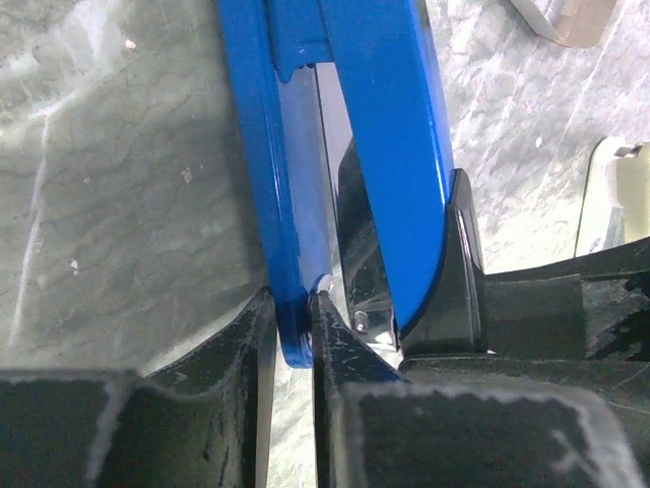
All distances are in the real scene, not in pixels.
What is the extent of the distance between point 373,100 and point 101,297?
3.56 inches

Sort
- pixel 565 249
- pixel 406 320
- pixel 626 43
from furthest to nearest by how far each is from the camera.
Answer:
1. pixel 565 249
2. pixel 626 43
3. pixel 406 320

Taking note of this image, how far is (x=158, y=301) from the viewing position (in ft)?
0.436

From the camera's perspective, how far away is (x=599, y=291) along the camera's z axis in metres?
0.138

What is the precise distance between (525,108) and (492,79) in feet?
0.127

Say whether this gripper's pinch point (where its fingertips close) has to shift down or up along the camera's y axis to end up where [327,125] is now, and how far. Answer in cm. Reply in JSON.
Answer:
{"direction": "up", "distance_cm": 5.3}

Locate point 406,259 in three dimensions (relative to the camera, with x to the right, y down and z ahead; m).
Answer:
(0.022, 0.004, 0.119)

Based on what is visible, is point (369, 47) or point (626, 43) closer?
point (369, 47)

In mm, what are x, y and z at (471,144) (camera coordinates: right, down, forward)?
(70, -47, 210)

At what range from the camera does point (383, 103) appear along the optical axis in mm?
104

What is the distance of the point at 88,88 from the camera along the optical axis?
10.1cm

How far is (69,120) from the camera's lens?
0.101m

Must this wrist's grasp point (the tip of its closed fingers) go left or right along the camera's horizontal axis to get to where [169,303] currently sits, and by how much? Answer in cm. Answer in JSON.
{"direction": "left", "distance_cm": 3.9}

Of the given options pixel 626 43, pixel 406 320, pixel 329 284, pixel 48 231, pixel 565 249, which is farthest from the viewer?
pixel 565 249

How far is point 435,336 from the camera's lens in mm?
128

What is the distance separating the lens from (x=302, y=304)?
0.138 metres

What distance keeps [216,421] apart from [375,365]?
1.78 inches

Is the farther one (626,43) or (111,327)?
(626,43)

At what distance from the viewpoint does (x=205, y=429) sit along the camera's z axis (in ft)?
0.155

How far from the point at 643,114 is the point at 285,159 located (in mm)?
353

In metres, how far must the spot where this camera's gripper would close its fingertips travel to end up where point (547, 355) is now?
0.091

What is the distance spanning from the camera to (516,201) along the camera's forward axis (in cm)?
26.1

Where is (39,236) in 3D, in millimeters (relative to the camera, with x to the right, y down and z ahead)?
(-70, -2, 105)

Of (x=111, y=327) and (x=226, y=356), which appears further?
(x=111, y=327)

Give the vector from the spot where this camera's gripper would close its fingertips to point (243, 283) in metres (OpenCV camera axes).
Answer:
(-0.018, -0.005, 0.002)

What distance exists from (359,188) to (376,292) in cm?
3.6

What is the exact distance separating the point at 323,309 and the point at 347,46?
6.6 centimetres
